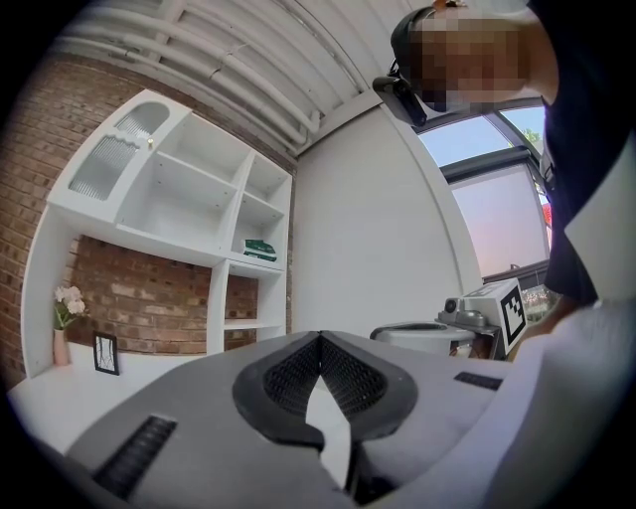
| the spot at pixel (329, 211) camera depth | 1145 millimeters |
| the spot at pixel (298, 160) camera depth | 1711 millimeters |
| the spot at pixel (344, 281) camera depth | 909 millimeters |
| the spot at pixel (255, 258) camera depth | 642 millimeters |
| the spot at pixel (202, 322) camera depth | 621 millimeters |
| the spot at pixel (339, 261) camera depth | 968 millimeters |
